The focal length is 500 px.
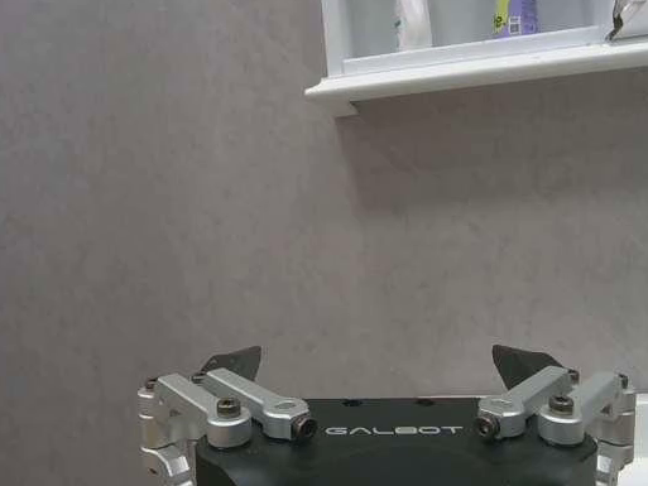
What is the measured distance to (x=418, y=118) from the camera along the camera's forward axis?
601mm

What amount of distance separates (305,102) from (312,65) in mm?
48

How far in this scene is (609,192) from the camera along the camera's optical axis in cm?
55.7

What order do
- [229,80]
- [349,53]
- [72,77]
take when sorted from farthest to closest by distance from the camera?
[72,77], [229,80], [349,53]

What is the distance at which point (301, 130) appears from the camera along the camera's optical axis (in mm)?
639

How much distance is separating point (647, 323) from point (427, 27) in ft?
1.399

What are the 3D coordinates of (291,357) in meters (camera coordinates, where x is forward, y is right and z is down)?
(0.676, -0.044, 0.156)

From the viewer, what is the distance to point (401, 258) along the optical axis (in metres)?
0.625

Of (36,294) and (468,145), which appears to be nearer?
(468,145)

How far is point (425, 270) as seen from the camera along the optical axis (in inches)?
24.36

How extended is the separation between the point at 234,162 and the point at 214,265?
0.472 feet

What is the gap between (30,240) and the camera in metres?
0.756

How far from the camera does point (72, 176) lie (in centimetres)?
72.8

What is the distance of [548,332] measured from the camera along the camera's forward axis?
1.937 feet

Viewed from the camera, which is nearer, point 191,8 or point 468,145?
point 468,145

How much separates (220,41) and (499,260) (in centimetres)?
45.6

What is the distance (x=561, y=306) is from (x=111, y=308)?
614 mm

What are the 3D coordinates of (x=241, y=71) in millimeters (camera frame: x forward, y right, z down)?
(651, -106, -224)

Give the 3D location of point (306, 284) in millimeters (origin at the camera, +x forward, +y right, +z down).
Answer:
(659, -23, 55)

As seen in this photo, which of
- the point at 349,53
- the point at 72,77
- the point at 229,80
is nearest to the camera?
the point at 349,53

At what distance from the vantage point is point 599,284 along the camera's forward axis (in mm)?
570

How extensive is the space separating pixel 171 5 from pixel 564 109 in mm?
518

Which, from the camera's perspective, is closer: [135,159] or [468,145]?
[468,145]
